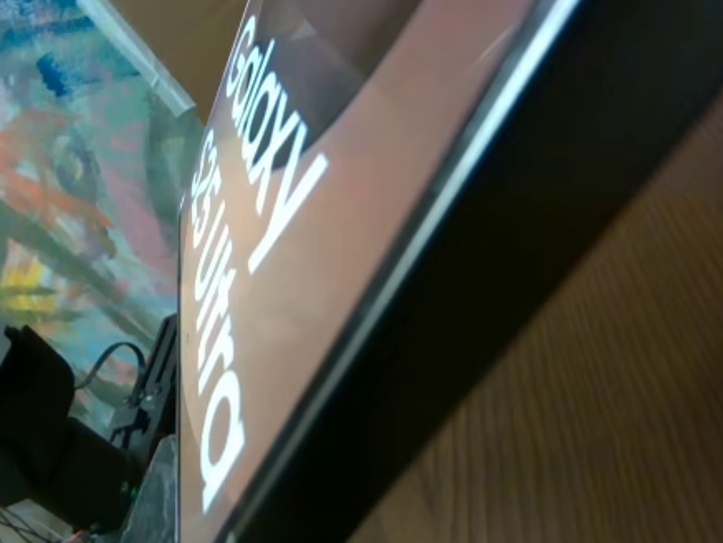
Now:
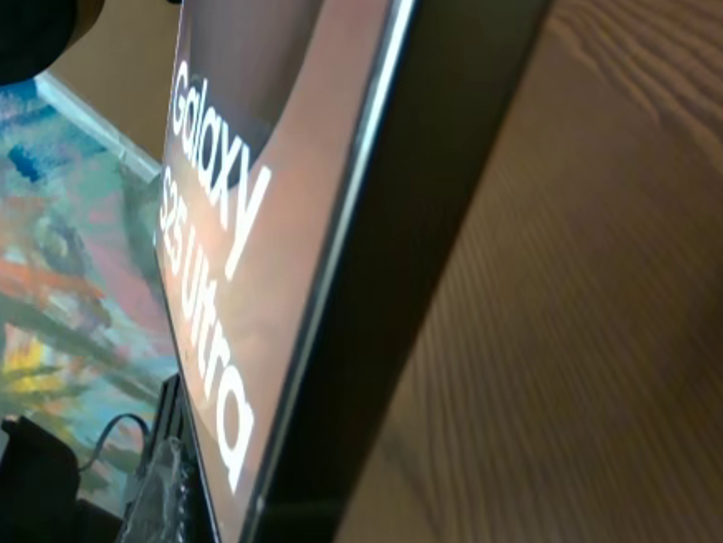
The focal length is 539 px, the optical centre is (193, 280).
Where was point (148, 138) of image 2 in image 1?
[185, 71]
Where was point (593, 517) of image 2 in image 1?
[597, 511]
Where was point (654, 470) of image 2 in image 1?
[671, 476]
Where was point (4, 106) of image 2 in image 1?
[39, 10]
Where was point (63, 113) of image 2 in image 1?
[100, 27]
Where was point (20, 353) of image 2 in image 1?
[19, 270]
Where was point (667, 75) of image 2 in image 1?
out of view
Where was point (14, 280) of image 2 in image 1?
[23, 196]
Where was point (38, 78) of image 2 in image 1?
out of view
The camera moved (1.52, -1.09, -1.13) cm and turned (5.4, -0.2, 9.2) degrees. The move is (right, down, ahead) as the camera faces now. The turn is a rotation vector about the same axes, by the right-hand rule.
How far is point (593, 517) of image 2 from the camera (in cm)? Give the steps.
Same point in image 1: (597, 511)
Lens distortion: small
Corrected for the turn = (597, 511) rotated by (-5.4, 0.2, -9.2) degrees = (654, 502)
Shift in x = 654 − 593 = 61 px
Pixels from centre = 654 − 193 = 461 px
Depth = (focal length × move right − pixels from centre × move ahead) ÷ shift = (539 × 1.52 − 461 × (-1.13)) ÷ 61 = (819.28 − (-520.93)) ÷ 61 = 1340.21 ÷ 61 = 22.0 cm
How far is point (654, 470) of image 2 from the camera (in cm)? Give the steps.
Same point in image 1: (671, 476)
Lens distortion: small
Corrected for the turn = (671, 476) rotated by (-5.4, 0.2, -9.2) degrees = (721, 453)
Shift in x = 721 − 654 = 67 px
Pixels from centre = 721 − 193 = 528 px
Depth = (focal length × move right − pixels from centre × move ahead) ÷ shift = (539 × 1.52 − 528 × (-1.13)) ÷ 67 = (819.28 − (-596.64)) ÷ 67 = 1415.92 ÷ 67 = 21.1 cm
